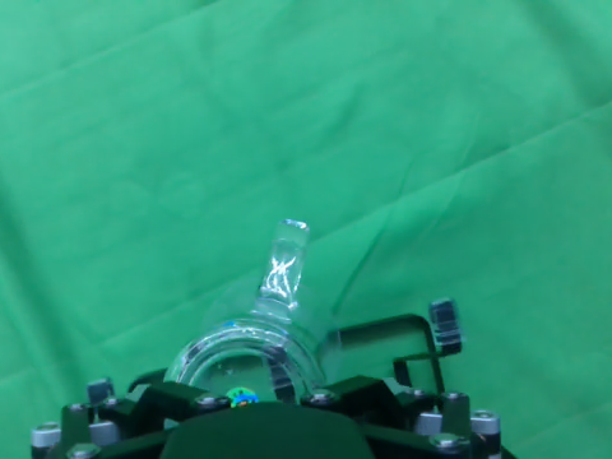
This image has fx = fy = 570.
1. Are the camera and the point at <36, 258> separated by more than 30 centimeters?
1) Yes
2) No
1)
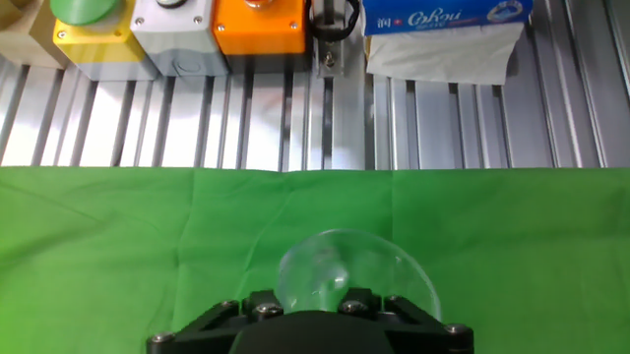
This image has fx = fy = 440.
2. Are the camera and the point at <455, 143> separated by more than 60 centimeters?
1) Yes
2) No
2)
